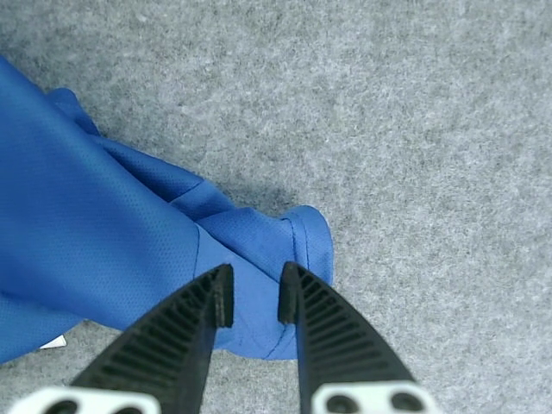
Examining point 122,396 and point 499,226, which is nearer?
point 122,396

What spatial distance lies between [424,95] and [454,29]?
0.112 ft

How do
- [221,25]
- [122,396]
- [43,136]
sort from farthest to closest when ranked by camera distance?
1. [221,25]
2. [43,136]
3. [122,396]

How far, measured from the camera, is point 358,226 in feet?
0.661

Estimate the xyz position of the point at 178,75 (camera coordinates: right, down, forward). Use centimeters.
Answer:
(-5.0, -6.4, 19.0)

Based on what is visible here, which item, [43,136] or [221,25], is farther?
[221,25]

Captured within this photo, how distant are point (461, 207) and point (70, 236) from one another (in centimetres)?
18.5

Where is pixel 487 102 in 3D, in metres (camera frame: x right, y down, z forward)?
(0.103, -0.053, 0.196)

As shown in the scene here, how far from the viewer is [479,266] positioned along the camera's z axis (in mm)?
206

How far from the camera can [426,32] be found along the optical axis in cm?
19.1

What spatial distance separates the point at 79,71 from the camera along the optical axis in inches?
7.41

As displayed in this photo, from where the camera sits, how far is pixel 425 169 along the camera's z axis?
0.653 ft

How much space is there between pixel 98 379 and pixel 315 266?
0.352 feet

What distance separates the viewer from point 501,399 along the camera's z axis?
21.5 cm

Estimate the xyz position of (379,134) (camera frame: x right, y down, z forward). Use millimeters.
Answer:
(49, -37, 196)

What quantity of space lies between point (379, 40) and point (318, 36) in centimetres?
3.0

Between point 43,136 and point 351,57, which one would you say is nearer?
point 43,136

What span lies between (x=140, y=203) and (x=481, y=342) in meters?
0.189

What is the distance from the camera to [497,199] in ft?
0.664

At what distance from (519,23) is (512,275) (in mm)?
128

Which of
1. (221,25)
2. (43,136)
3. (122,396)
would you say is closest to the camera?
(122,396)

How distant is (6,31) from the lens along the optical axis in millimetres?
185

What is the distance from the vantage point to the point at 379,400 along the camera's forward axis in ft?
0.249
